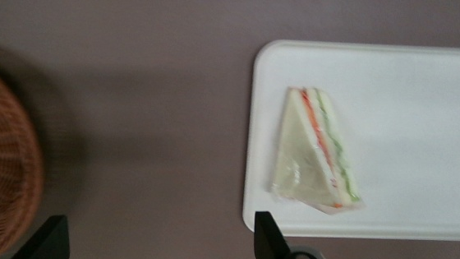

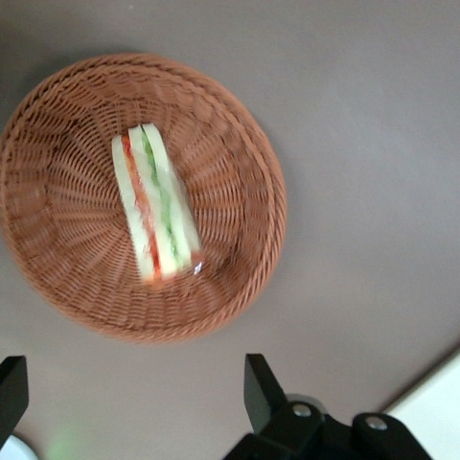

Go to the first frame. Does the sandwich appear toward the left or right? Right.
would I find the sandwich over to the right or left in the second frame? Left.
